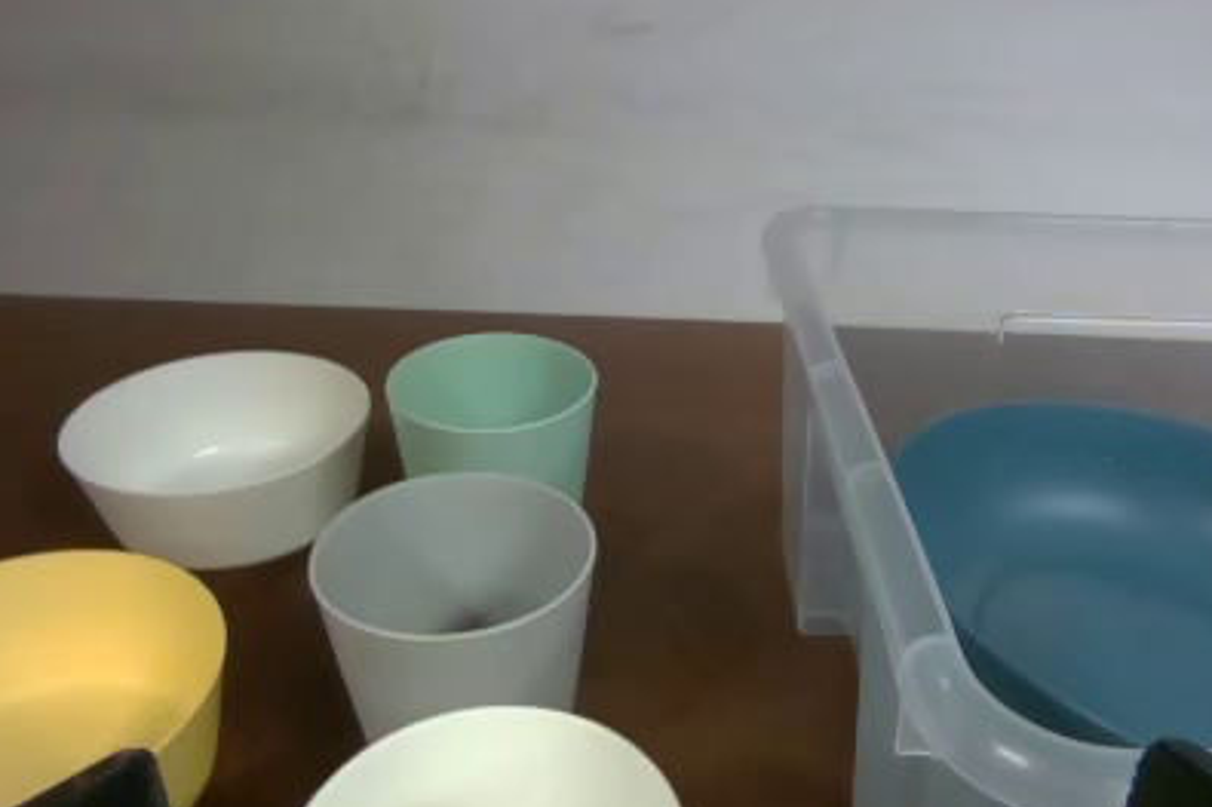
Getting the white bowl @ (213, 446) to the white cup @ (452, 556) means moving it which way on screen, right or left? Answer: right
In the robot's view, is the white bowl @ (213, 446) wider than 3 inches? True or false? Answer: true
